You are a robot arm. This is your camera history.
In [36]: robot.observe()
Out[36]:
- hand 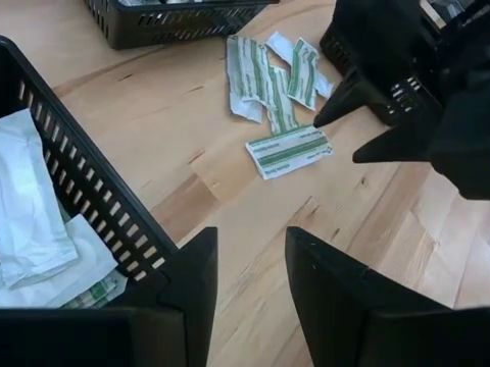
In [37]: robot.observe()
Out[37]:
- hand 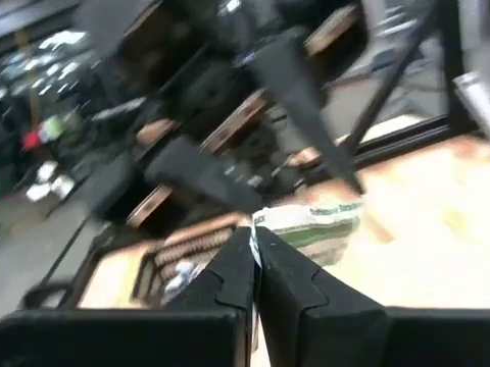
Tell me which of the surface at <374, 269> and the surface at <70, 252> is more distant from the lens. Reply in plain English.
My answer is the surface at <70, 252>.
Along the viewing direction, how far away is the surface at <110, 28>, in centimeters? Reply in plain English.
Close to 15.7 cm.
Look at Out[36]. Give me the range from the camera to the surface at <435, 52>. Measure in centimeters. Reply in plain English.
Its depth is about 18.8 cm.
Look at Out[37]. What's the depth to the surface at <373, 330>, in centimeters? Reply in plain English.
Roughly 3.8 cm from the viewpoint.
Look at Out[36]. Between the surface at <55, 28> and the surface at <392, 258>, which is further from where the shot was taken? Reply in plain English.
The surface at <392, 258>, by depth.
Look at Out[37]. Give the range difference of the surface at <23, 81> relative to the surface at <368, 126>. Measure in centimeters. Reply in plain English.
Approximately 319.7 cm.
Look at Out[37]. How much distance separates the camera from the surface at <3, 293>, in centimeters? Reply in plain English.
The camera is 246.8 cm from the surface at <3, 293>.
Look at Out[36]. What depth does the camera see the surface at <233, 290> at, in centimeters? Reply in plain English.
I'd say 21.9 cm.
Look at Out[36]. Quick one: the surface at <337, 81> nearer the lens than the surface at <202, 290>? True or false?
false
